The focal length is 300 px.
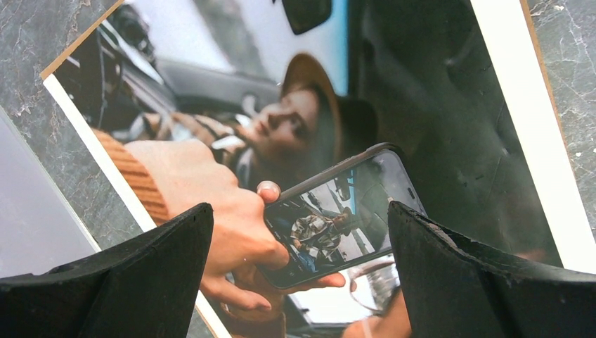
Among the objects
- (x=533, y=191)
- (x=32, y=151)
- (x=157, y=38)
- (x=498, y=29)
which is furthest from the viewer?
(x=32, y=151)

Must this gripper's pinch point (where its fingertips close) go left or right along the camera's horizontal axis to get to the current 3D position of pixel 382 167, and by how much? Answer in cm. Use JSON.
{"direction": "right", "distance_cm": 5.1}

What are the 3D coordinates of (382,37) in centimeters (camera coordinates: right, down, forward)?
(4.2, -7.0, 16.0)

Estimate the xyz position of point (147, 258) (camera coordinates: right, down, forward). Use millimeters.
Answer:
(-44, 25, 85)

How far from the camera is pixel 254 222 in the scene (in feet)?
0.762

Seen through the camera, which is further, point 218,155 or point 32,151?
point 32,151

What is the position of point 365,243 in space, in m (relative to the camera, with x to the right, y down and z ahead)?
(0.043, 0.050, 0.210)

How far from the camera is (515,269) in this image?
0.225ft

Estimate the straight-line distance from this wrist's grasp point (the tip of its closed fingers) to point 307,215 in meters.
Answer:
0.068

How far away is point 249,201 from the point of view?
0.742ft

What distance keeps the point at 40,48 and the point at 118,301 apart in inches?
10.33

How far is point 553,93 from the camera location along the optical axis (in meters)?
0.150

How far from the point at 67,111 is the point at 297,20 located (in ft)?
0.690

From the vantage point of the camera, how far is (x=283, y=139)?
0.652ft

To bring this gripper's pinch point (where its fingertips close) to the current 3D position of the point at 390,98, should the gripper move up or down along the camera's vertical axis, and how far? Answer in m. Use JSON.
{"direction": "up", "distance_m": 0.059}

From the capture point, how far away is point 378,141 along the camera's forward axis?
0.594ft

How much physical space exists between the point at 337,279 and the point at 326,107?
12.9 centimetres

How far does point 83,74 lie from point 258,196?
0.164 meters

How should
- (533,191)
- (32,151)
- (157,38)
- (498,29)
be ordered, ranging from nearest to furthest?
(498,29) → (533,191) → (157,38) → (32,151)

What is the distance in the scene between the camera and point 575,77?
0.477 ft

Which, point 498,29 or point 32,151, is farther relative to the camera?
point 32,151

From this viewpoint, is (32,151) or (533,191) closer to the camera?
(533,191)

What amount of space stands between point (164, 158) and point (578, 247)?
0.901 ft

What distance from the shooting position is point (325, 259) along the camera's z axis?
22.5cm

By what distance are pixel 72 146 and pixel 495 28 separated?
12.70 inches

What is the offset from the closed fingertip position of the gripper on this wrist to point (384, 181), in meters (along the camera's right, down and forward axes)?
(0.053, -0.012, 0.040)

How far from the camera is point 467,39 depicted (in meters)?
0.149
